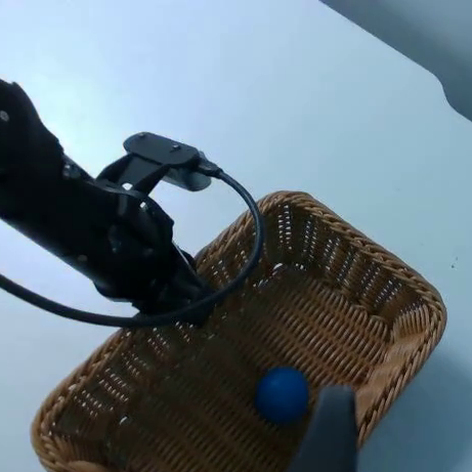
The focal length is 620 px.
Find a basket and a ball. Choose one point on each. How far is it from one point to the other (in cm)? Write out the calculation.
Basket: pixel (400, 279), depth ≈ 52.7 cm
Ball: pixel (283, 393), depth ≈ 48.9 cm
Offset in the image plane ≈ 13.2 cm
Depth offset = 52.7 - 48.9 = 3.8 cm
Total distance = √(offset in the image plane² + depth offset²) = √(13.2² + 3.8²) = 13.7 cm
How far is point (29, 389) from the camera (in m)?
0.53
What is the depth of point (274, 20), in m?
0.78
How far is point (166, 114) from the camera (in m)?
0.70
